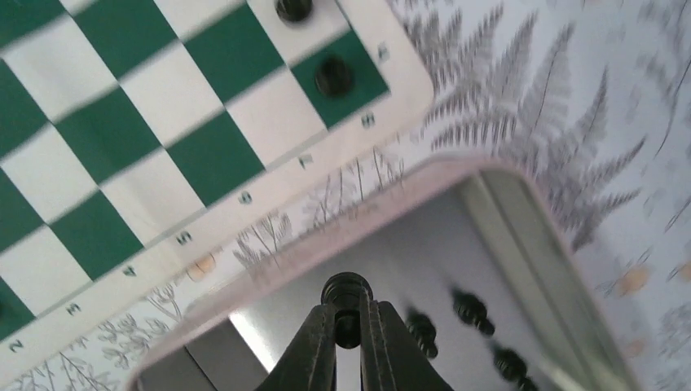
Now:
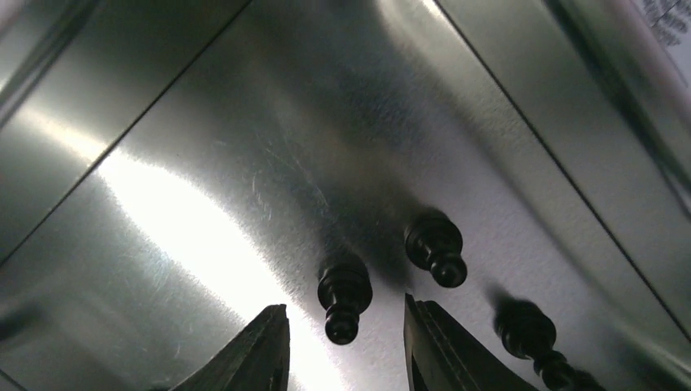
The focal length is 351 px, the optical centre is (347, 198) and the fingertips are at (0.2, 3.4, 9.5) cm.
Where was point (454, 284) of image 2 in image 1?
[489, 333]
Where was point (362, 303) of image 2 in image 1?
[431, 336]
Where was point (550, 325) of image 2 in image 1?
[525, 363]
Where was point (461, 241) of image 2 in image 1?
[486, 310]
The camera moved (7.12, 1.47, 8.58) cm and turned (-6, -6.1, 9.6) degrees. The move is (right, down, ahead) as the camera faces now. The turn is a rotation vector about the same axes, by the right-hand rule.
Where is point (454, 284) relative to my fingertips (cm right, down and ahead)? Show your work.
Match in image 1: (489, 333)
Lens distortion: small
With the camera's turn undone = (489, 333) rotated by (6, 6.1, -9.6) degrees = (548, 269)
Parallax in x = 548 - 454 = 94 px
Pixels from centre = 548 - 347 = 201 px
Depth = (focal length × move right - pixels from centre × move ahead) / parallax = (351 × 7.12 - 201 × 8.58) / 94 = (2499.12 - 1724.58) / 94 = 774.54 / 94 = 8.2 cm
Right of the camera = (x - centre x) × depth / focal length = (454 - 347) × 8.2 / 351 = 2.5 cm
Down from the camera = (y - centre y) × depth / focal length = (284 - 198) × 8.2 / 351 = 2.0 cm
From the fingertips = (right, down, depth) - fingertips = (2.5, 2.0, 8.2) - (0.2, 3.4, 9.5) = (2.3, -1.4, -1.3) cm
Is that point where the fingertips would close? maybe
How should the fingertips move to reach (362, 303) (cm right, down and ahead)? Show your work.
Match in image 1: (431, 336)
Lens distortion: small
With the camera's turn undone = (431, 336) rotated by (6, 6.1, -9.6) degrees = (487, 280)
Parallax in x = 487 - 362 = 125 px
Pixels from centre = 487 - 347 = 140 px
Depth = (focal length × move right - pixels from centre × move ahead) / parallax = (351 × 7.12 - 140 × 8.58) / 125 = (2499.12 - 1201.2) / 125 = 1297.92 / 125 = 10.4 cm
Right of the camera = (x - centre x) × depth / focal length = (362 - 347) × 10.4 / 351 = 0.4 cm
Down from the camera = (y - centre y) × depth / focal length = (303 - 198) × 10.4 / 351 = 3.1 cm
From the fingertips = (right, down, depth) - fingertips = (0.4, 3.1, 10.4) - (0.2, 3.4, 9.5) = (0.2, -0.3, 0.9) cm
Is that point where the fingertips would close? maybe
